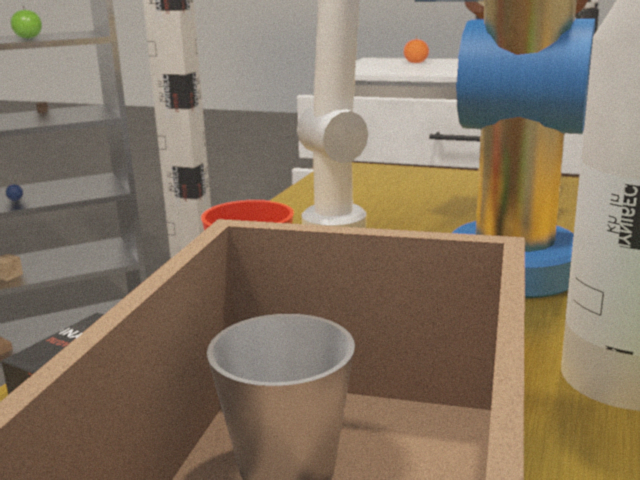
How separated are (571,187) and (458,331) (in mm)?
558

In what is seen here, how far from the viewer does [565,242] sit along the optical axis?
673 mm

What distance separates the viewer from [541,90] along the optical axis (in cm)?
59.0

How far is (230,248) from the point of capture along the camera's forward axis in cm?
48.8

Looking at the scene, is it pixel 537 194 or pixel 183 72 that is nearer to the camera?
pixel 537 194

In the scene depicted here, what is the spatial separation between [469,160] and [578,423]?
3.236 ft

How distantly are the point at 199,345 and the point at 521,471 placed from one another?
0.822ft

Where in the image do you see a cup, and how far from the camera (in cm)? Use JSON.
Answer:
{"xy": [283, 412], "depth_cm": 37.8}

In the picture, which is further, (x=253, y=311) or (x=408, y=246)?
(x=253, y=311)

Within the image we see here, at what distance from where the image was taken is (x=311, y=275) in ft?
1.573

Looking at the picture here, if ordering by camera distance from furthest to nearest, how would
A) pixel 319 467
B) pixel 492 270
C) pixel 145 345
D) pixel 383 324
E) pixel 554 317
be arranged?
pixel 554 317
pixel 383 324
pixel 492 270
pixel 319 467
pixel 145 345

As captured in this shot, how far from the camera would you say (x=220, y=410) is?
489mm

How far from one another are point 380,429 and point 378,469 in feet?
0.129

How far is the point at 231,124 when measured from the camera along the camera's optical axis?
15.795ft

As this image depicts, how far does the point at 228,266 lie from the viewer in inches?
19.21

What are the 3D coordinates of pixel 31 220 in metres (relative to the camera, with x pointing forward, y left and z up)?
(3.043, 1.196, 0.081)

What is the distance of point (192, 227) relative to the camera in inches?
80.34

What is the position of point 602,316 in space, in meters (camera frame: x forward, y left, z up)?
(0.473, -0.182, -0.049)
